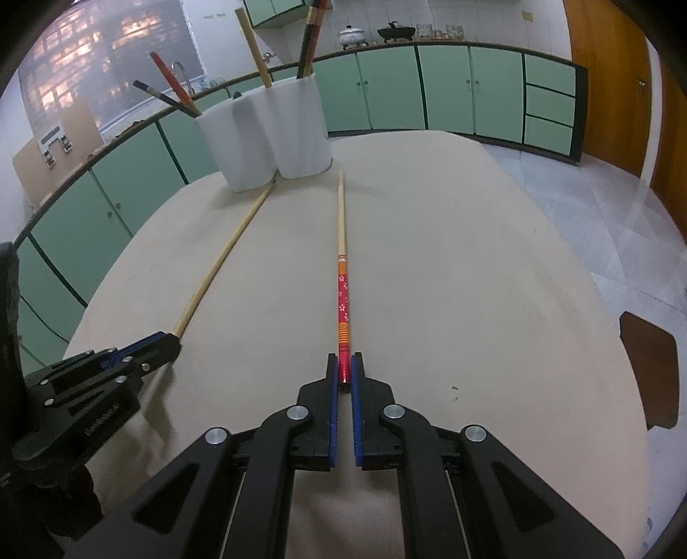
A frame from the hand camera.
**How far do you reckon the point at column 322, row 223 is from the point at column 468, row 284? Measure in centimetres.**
13.0

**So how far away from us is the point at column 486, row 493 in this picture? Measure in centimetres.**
4.0

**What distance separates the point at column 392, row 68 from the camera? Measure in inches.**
53.1

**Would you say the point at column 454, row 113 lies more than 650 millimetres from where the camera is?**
Yes.

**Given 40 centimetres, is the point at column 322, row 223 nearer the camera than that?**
Yes.

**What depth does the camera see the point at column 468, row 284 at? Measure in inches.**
5.8

